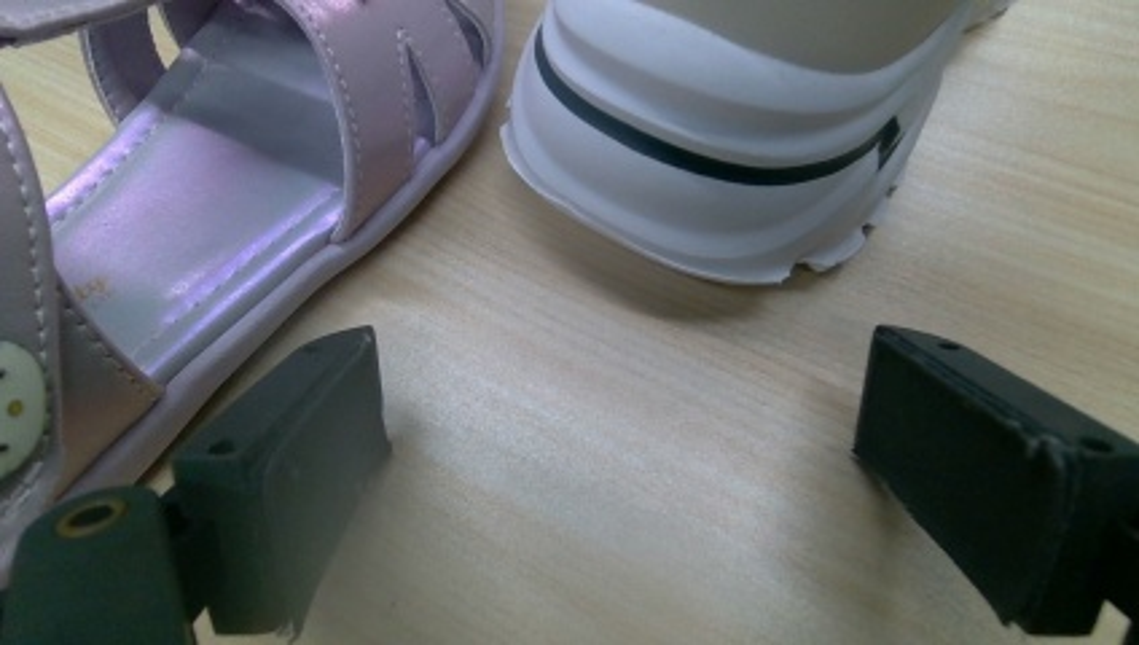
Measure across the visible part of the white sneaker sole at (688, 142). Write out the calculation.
Actual size ≈ 8.0 cm
Endpoints: (503, 142), (917, 142)
Apparent size = 917 - 503 = 414 px
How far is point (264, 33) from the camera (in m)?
0.133
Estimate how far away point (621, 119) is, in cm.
9.2
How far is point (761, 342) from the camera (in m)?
0.109
